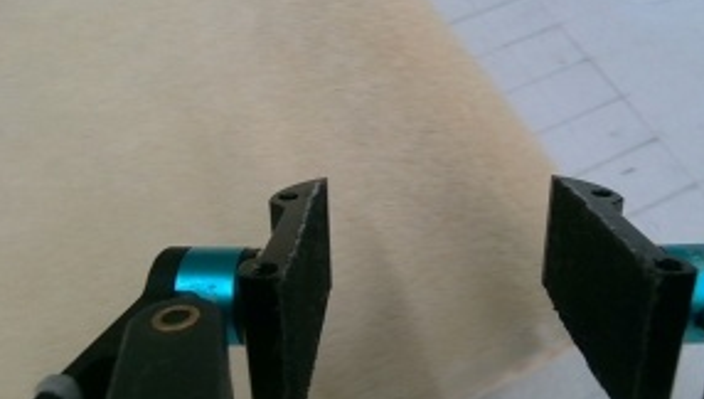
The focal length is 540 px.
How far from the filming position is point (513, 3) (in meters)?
0.206

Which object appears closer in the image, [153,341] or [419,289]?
[153,341]

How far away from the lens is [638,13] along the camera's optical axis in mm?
199

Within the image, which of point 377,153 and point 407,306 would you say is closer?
point 407,306

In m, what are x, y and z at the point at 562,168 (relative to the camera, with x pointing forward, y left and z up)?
(0.171, -0.069, 0.010)

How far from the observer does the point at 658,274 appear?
71 millimetres

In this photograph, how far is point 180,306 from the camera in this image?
72 mm

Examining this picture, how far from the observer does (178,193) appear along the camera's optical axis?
0.180 m

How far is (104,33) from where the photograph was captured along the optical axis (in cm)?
21.8

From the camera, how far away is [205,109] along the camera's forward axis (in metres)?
0.195

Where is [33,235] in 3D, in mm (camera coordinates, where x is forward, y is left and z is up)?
(177, 102, -11)

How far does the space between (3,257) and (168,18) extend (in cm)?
10.7

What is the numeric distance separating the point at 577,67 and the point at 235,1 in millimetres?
137

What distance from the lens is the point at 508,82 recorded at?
0.620 feet

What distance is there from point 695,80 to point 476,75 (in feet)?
0.255

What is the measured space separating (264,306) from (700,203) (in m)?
0.149

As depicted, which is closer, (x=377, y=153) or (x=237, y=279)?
(x=237, y=279)
